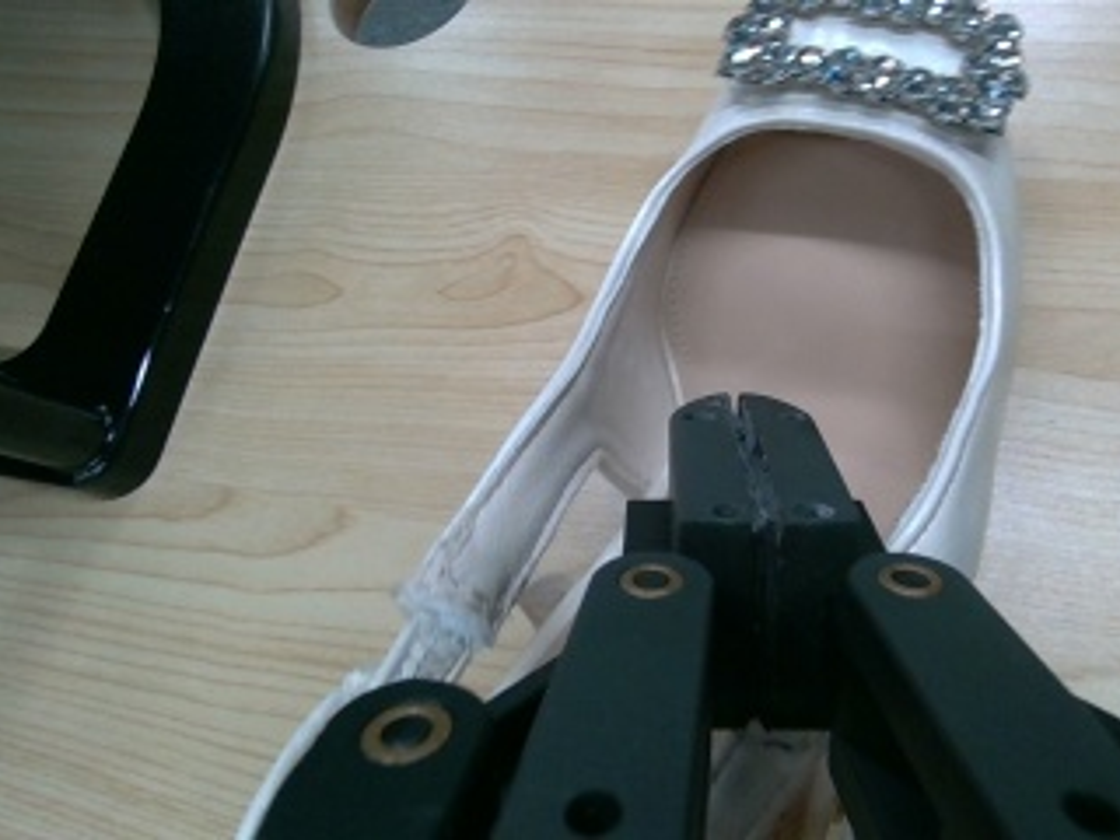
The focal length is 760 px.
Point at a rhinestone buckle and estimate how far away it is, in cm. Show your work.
Pixel: (967, 99)
Opposite edges: (722, 66), (1020, 66)
Size in the image = 1020 - 722 = 298 px
Actual size ~ 6.0 cm
Distance = focal length * actual size / size in the image = 760 * 6.0 / 298 = 15.3 cm
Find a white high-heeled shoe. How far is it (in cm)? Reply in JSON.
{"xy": [813, 281], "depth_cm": 17.6}
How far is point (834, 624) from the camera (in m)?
0.08
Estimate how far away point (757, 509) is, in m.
0.09
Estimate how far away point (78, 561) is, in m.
0.19
